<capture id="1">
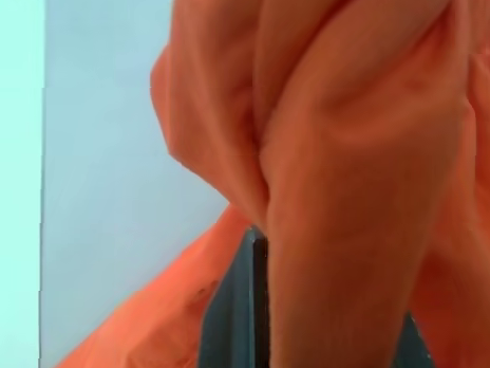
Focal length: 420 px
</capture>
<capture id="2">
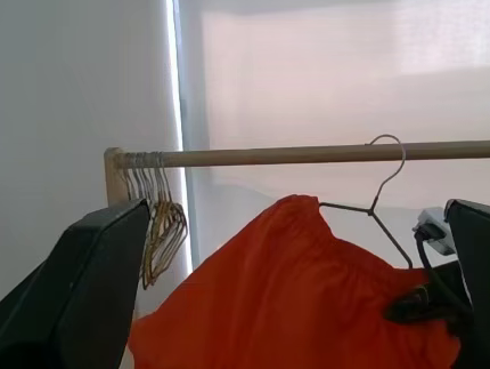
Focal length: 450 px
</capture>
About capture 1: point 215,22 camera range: 7 cm.
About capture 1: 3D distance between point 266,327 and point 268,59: 4 cm.
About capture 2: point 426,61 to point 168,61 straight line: 66 cm.
